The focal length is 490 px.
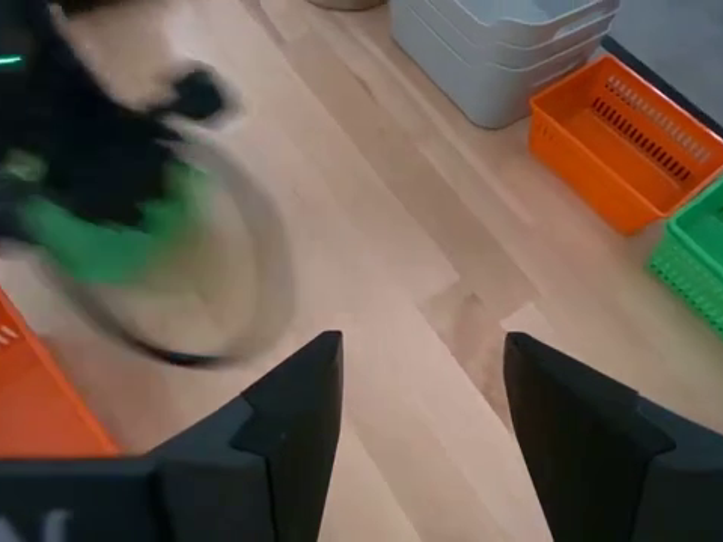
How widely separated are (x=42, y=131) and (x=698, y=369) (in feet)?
1.535

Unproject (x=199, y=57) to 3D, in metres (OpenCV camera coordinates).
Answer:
(-0.168, -0.222, 0.514)

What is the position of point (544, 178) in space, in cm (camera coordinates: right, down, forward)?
(17.3, -8.8, 45.3)

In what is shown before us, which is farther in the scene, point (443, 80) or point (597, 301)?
point (443, 80)

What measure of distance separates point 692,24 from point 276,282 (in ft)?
7.467

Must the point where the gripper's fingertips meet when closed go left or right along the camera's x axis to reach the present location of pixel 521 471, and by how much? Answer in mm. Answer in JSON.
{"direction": "right", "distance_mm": 96}

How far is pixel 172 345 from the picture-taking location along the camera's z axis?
371 millimetres

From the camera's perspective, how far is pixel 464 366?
1.206 ft

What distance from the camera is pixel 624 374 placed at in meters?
0.367

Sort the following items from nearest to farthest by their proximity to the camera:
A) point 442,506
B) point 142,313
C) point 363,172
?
1. point 442,506
2. point 142,313
3. point 363,172

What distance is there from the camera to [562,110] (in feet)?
1.525

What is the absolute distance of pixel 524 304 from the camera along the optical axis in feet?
1.287

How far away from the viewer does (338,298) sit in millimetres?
391

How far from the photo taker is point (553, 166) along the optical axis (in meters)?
0.449

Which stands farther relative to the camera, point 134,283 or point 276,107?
point 276,107

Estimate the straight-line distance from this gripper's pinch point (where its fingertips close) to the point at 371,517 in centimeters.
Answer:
25.6

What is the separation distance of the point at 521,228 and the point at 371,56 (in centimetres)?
25.1

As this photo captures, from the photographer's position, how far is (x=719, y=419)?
1.151ft

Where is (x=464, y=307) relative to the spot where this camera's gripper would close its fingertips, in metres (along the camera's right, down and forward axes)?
(0.067, 0.011, 0.282)

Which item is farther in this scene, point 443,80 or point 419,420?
point 443,80

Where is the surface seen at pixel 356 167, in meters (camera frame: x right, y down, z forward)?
(-0.004, -0.095, 0.453)

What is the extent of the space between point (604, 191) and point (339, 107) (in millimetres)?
262

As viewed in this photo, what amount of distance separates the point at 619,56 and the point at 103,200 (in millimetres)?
2028

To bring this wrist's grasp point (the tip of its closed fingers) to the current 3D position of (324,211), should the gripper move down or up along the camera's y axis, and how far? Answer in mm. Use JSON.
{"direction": "up", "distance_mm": 71}

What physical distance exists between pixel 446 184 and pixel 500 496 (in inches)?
10.34

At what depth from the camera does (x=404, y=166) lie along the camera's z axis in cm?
45.5

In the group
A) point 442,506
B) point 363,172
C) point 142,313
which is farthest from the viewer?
point 363,172
